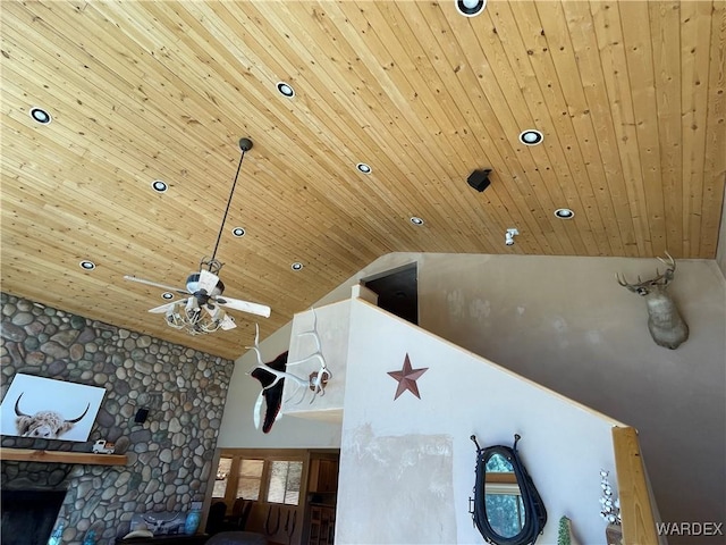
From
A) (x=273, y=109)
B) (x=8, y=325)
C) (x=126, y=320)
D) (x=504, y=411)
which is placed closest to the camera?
(x=504, y=411)

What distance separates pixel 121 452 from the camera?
6449 millimetres

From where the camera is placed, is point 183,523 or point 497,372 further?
point 183,523

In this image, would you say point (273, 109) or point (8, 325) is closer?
point (273, 109)

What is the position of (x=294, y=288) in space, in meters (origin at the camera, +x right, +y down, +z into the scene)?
(-1.23, 0.29, 7.27)

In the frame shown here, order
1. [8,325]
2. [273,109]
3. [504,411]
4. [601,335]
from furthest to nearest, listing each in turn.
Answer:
[8,325], [601,335], [273,109], [504,411]

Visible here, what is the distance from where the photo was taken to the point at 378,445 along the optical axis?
11.4 ft

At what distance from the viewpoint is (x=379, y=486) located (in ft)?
10.9

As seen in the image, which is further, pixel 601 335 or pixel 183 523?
pixel 183 523

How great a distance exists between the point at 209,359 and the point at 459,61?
23.5 ft

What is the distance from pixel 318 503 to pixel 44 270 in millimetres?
5436

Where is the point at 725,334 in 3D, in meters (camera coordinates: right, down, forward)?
(3.64, 0.62, 4.09)

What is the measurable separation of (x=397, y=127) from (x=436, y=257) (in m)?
3.15

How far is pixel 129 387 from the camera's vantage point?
22.1ft

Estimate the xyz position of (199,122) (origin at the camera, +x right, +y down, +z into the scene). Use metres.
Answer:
(-1.67, -1.53, 4.14)

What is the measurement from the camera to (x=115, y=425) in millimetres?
6477

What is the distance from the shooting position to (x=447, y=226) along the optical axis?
17.4 feet

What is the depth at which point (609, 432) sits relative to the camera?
2.39 meters

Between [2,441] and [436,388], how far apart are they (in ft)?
19.5

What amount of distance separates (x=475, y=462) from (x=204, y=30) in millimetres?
3838

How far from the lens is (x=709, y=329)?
417 centimetres

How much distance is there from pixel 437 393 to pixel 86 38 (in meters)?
4.08

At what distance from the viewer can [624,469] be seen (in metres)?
2.14
